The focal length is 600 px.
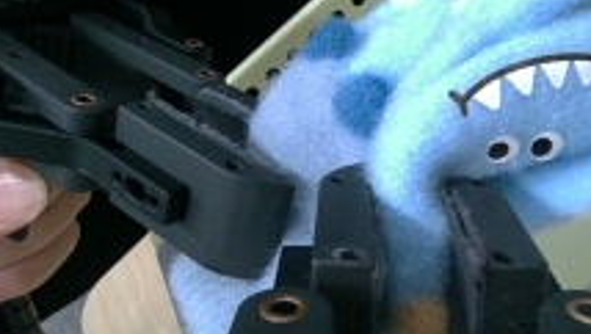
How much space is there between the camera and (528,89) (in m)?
0.079

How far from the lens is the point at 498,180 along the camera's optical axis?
0.089m

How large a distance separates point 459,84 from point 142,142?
71 millimetres

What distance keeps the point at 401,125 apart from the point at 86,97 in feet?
0.251

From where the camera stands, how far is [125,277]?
418 millimetres

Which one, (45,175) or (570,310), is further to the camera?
(45,175)

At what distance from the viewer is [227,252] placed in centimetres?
12.3

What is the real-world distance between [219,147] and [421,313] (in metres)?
0.058

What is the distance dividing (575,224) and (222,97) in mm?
182

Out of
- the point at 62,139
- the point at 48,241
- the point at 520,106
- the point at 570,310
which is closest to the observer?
the point at 570,310

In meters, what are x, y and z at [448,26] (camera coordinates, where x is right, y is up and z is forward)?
(0.023, 0.021, 0.087)

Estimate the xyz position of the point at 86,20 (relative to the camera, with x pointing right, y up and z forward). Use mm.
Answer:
(-58, 41, 173)

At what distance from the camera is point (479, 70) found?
0.081 meters

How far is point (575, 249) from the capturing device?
9.81 inches

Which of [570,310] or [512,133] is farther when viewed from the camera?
[512,133]

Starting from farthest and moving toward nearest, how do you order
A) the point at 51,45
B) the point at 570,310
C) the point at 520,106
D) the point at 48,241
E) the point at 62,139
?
the point at 48,241 → the point at 51,45 → the point at 62,139 → the point at 520,106 → the point at 570,310

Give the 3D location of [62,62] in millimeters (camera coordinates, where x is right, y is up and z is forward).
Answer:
(-65, 30, 174)

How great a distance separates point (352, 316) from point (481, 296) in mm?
15

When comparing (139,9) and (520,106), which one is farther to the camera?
(139,9)

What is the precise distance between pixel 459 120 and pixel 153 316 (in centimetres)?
33.6

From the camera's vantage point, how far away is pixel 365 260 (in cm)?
6.7

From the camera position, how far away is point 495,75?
0.261 ft

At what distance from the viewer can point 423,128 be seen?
8.3 centimetres
